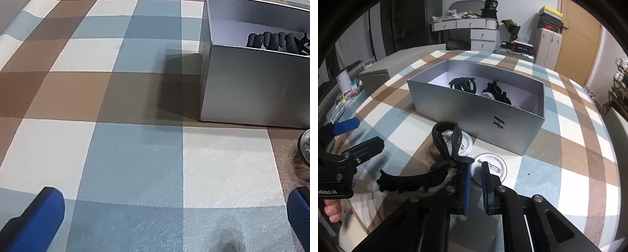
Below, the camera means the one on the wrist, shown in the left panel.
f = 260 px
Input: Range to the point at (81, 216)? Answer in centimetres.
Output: Around 14.2 cm
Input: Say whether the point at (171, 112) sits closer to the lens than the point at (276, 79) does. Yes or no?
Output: No
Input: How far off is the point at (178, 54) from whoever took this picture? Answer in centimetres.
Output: Around 25.4 cm
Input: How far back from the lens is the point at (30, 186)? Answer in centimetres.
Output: Around 15.4 cm
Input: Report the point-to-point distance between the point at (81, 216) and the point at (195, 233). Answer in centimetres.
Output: Around 6.5 cm
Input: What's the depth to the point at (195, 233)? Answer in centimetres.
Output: Around 13.5 cm
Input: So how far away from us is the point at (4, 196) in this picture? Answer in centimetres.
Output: Around 14.8 cm
